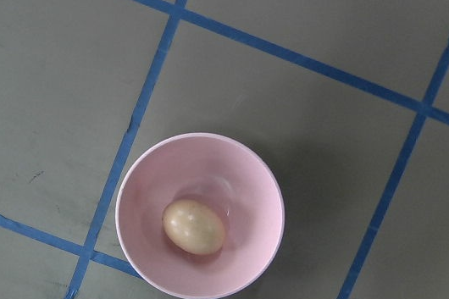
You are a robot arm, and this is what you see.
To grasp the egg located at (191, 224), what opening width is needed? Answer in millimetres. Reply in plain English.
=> To fit around the egg located at (191, 224), the fingers should spread 57 millimetres.
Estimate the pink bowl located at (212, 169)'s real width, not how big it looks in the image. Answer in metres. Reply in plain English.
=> For the pink bowl located at (212, 169), the width is 0.134 metres.
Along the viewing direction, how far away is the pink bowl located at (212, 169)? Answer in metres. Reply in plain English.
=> Seen from the camera, the pink bowl located at (212, 169) lies at a depth of 0.353 metres.
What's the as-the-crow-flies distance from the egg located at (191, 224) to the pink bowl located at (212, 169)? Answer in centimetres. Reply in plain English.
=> The distance of the egg located at (191, 224) from the pink bowl located at (212, 169) is about 5.4 centimetres.
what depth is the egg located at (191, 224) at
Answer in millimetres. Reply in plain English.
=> The distance from the camera to the egg located at (191, 224) is 333 millimetres.
